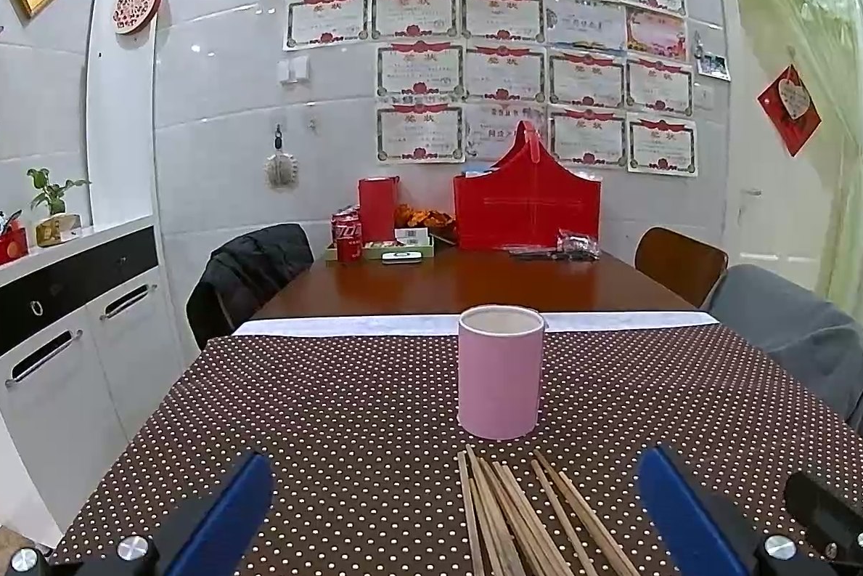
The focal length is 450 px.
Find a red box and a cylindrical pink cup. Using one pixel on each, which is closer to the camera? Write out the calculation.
Red box: pixel (512, 205), depth ≈ 123.4 cm
Cylindrical pink cup: pixel (500, 340), depth ≈ 38.7 cm
Comparison: 38.7 < 123.4
Closer to the camera: cylindrical pink cup
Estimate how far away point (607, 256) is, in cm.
111.9
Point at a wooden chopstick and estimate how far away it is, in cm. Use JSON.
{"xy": [468, 500], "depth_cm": 32.4}
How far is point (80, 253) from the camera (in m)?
0.918
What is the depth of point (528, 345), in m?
0.391
